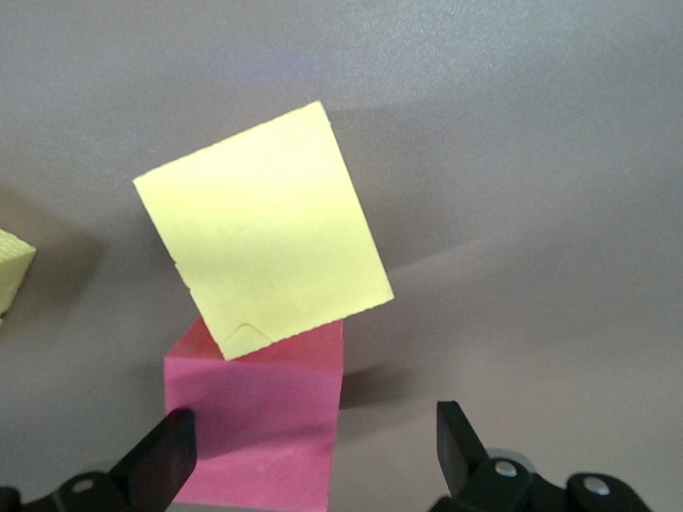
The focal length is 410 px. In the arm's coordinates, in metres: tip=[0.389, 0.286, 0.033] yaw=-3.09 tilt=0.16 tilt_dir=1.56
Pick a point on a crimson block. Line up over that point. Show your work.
Crimson block: pixel (256, 421)
Going straight down, the gripper lands at: (316, 408)
Gap right in the picture ≈ -0.020 m
Gap up in the picture ≈ 0.009 m, ignoring height (the point only appears below the landing spot because of the viewpoint)
Picture right, in the arm's axes = (cos(yaw), sin(yaw)) = (cos(-3.09), sin(-3.09)) = (-0.999, -0.052)
Picture up, in the arm's axes = (-sin(yaw), cos(yaw)) = (0.052, -0.999)
Move = gap right × picture right + gap up × picture up = -0.020 × (-0.999, -0.052) + 0.009 × (0.052, -0.999) = (0.020, -0.008) m
Target = tip + move = (0.389, 0.286) + (0.020, -0.008) = (0.409, 0.278) m
Length of the move = √(0.020² + (-0.008)²) = 0.022 m
Lined up already (within 0.02 m)? 0.022 ≥ 0.02, so no
